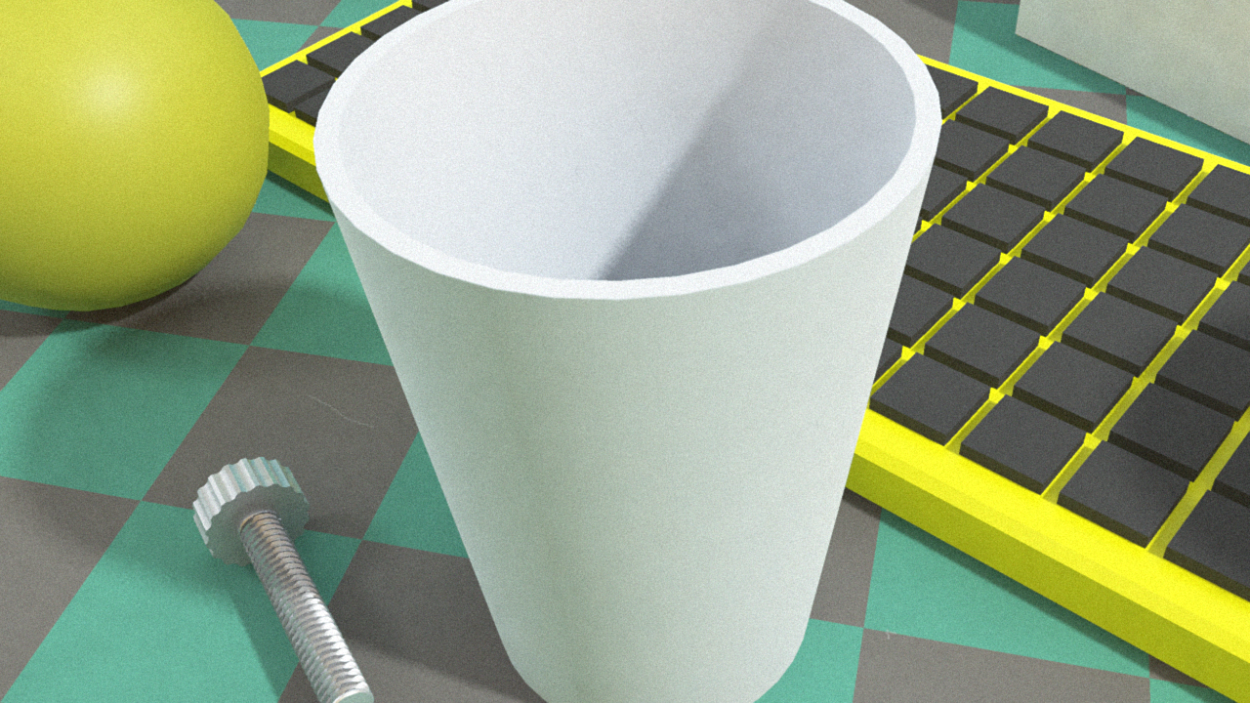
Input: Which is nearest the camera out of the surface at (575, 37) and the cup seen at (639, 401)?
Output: The cup seen at (639, 401).
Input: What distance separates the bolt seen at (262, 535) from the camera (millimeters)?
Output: 233 millimeters.
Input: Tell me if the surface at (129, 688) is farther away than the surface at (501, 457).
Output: Yes.
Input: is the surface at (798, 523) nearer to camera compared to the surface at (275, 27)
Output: Yes.
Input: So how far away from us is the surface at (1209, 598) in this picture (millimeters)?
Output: 212 millimeters.
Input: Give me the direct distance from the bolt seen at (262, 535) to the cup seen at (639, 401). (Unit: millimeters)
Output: 108 millimeters.
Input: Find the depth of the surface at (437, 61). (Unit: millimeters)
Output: 190 millimeters.
